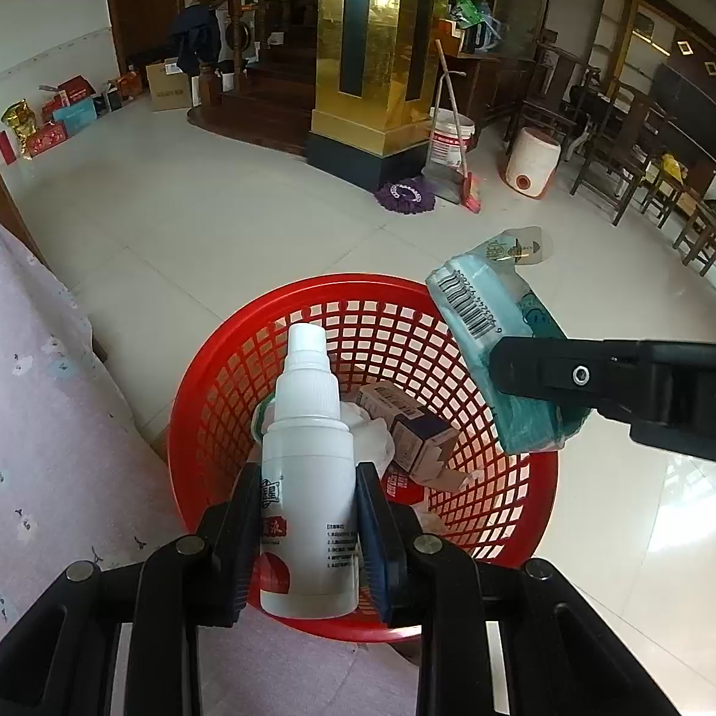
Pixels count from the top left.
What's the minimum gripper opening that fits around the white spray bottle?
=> Around 2.7 centimetres.
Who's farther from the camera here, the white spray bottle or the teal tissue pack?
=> The teal tissue pack.
